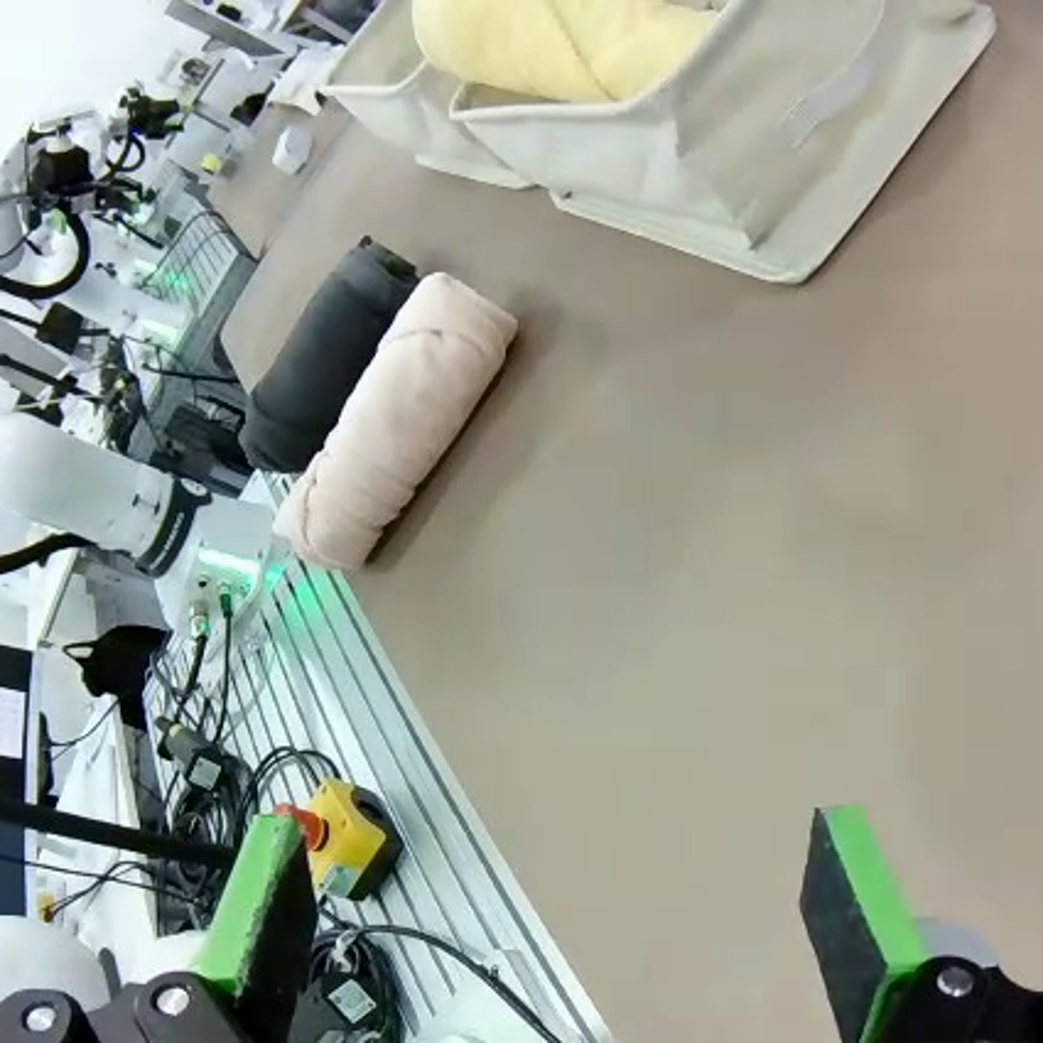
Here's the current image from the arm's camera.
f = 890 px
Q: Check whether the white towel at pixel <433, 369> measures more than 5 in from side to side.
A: no
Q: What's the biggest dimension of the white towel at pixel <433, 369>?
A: Around 8.4 in long.
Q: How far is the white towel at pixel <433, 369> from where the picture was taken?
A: That's 21.7 in.
